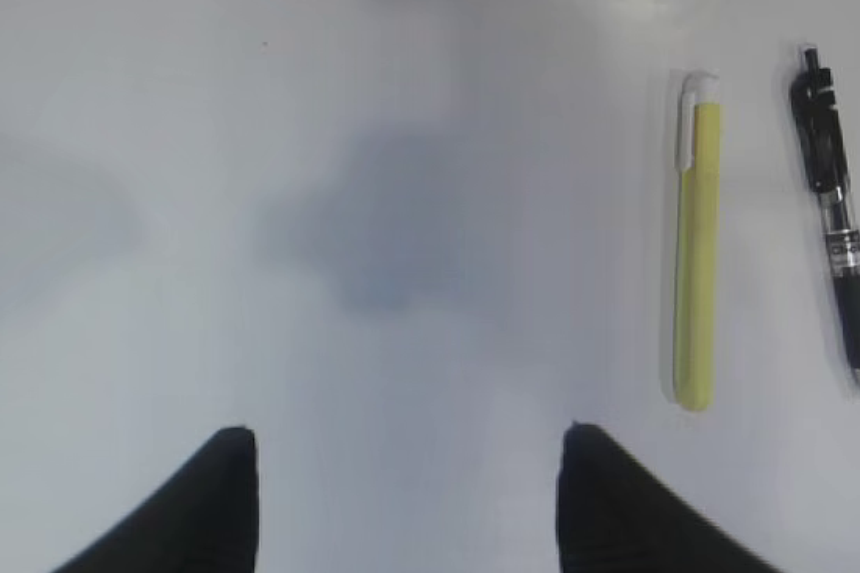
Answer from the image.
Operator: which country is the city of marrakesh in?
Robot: morocco
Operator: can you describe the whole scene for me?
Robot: a pale, slightly shiny surface is seen from above, with soft shadows across it. on the right there's a yellow pen-like item with a white end and clip, and next to it a black and clear pen that's partly cut off by the edge. two dark gripper fingers poke in from the bottom.
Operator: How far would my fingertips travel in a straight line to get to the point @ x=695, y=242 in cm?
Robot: 21.3 centimetres
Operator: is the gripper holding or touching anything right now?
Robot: no, there's nothing between its fingers.
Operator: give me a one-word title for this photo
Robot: stationery
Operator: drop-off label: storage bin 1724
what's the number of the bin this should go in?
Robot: bin 1724
